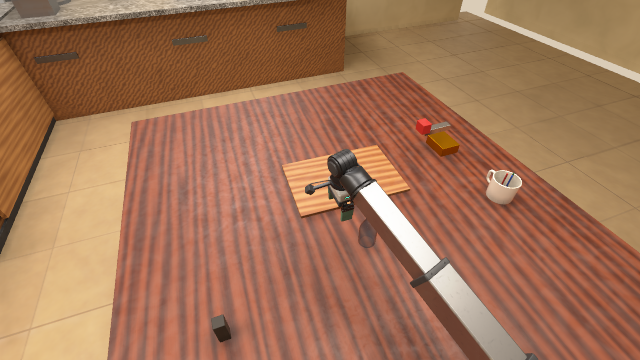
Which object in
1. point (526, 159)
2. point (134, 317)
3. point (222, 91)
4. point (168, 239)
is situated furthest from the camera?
point (222, 91)

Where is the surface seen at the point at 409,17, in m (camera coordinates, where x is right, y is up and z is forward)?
(1.541, 2.798, 5.535)

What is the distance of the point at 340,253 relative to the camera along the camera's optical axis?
118.7 cm

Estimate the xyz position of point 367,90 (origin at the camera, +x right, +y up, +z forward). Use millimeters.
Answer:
(312, 587, 2109)

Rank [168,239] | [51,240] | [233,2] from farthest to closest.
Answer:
[233,2]
[51,240]
[168,239]

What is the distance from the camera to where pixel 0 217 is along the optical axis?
7.745 ft

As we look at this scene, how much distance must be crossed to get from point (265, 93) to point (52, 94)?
2.19 meters

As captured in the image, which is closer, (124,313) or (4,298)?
(124,313)

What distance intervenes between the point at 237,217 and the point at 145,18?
2923 mm

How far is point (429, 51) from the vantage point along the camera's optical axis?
4.83m

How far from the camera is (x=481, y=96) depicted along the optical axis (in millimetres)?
3817

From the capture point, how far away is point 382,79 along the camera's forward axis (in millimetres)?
2224

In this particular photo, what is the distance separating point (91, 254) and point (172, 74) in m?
2.19

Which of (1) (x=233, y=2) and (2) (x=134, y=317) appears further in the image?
(1) (x=233, y=2)

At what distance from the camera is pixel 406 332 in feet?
3.21

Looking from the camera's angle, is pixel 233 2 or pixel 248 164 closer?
pixel 248 164

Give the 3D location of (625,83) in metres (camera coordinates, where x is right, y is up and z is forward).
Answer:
(3.827, 1.209, 4.026)

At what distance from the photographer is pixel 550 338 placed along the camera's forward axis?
961mm

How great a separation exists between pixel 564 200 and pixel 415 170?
0.62m

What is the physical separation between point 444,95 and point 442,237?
3057 mm

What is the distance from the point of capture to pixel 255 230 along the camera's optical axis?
126.9 cm

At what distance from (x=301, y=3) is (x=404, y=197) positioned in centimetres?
308.7

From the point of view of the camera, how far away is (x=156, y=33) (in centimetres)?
330.8
